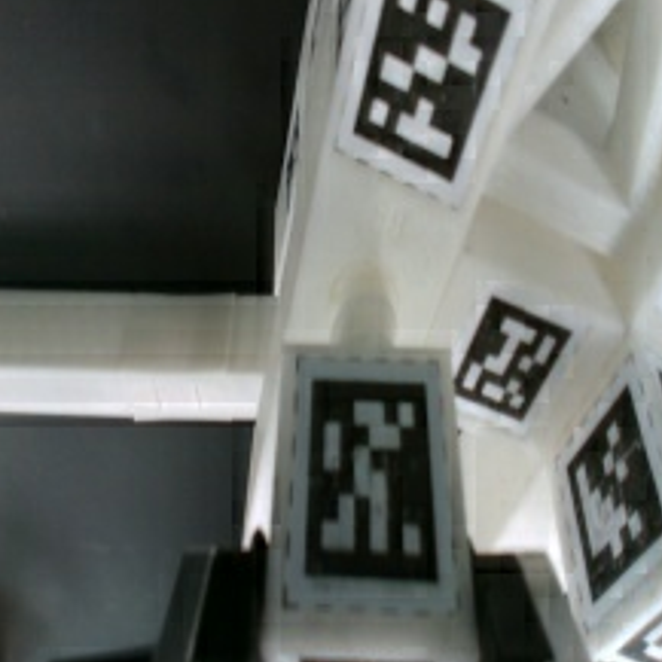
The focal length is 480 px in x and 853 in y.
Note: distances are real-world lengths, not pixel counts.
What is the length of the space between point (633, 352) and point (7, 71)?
230 mm

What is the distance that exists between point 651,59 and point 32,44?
212 mm

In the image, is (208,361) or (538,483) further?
(208,361)

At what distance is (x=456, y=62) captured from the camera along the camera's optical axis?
0.084 meters

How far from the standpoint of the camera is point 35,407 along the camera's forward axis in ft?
0.788

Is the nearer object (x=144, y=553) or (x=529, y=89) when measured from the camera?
(x=529, y=89)

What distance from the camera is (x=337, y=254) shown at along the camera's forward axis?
10.5cm

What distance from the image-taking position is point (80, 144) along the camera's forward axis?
21.3cm

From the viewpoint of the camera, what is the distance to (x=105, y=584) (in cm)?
39.3

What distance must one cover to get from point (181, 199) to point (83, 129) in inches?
1.69

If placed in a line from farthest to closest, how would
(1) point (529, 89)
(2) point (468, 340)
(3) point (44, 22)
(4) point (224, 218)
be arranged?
(4) point (224, 218)
(3) point (44, 22)
(2) point (468, 340)
(1) point (529, 89)

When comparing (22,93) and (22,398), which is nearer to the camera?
(22,93)

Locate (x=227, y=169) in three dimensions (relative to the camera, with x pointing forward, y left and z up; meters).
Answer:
(0.217, 0.047, 0.041)

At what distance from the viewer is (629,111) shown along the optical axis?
104mm

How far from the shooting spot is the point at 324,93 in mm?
99

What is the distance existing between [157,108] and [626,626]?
0.630ft

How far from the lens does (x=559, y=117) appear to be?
0.110 meters

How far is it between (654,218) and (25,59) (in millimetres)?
221

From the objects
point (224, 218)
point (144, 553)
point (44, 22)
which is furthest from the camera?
point (144, 553)

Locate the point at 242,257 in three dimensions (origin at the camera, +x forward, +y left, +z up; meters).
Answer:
(0.238, 0.044, 0.020)

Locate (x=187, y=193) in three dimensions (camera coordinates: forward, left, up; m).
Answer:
(0.223, 0.066, 0.036)

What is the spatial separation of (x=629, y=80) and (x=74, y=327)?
0.236 metres

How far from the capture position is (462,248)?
10.3cm
